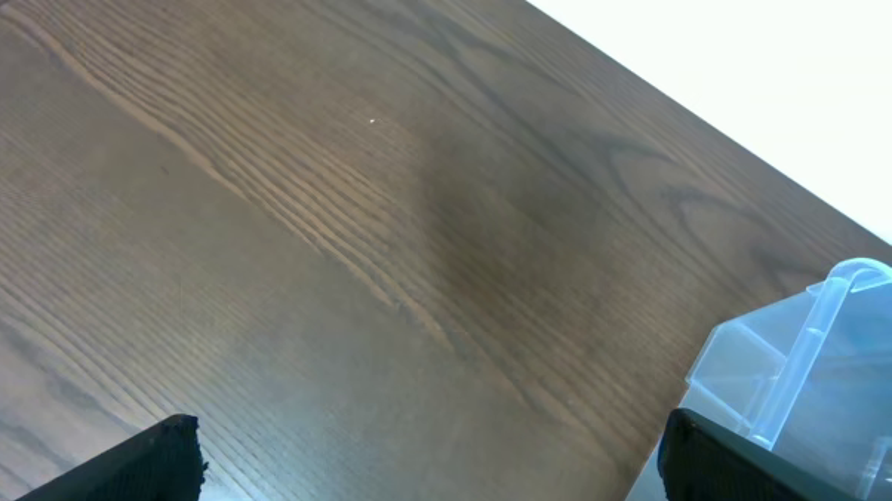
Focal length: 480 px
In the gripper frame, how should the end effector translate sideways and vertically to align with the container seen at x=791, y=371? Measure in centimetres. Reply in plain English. Go 22.2 cm right and 10.8 cm down.
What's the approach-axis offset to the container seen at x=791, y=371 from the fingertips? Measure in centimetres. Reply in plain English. Close to 15.8 cm.
